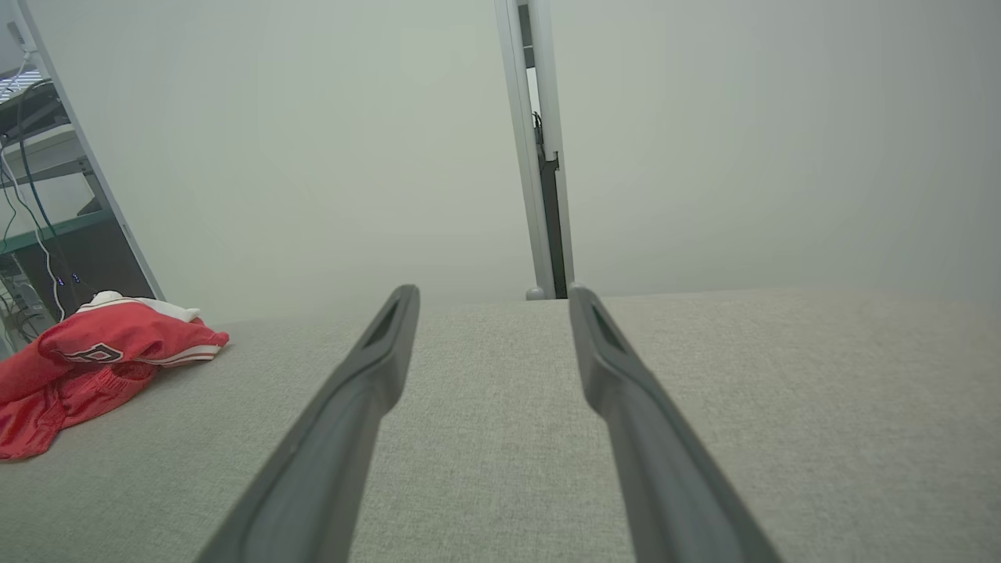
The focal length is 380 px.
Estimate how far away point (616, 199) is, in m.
0.685
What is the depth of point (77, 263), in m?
1.572
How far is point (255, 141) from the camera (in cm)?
76.2
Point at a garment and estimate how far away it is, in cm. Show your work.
Pixel: (95, 353)
Edges: (69, 317), (119, 407)
Size in the image = √((119 − 69)² + (407 − 317)²) = 103 px
Physical size ≈ 10.8 cm
Distance = focal length × physical size ÷ size in the image = 380 × 10.8 ÷ 103 = 39.8 cm
